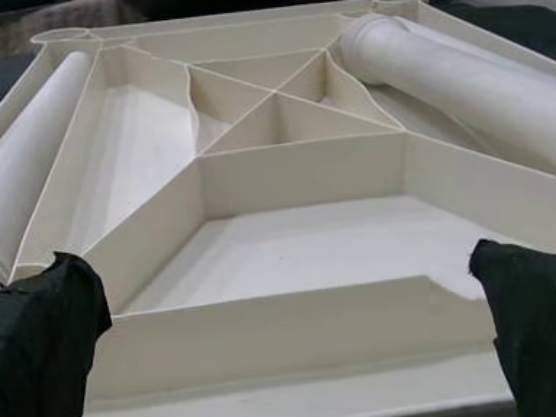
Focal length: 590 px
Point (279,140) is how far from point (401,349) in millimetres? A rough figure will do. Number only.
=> 181
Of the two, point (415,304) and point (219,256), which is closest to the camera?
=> point (415,304)
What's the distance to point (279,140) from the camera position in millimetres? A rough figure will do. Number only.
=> 333
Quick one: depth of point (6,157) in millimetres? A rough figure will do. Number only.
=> 270
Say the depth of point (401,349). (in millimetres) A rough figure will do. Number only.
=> 173
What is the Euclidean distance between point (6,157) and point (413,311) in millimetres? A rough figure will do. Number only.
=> 199
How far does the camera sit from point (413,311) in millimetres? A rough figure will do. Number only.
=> 170
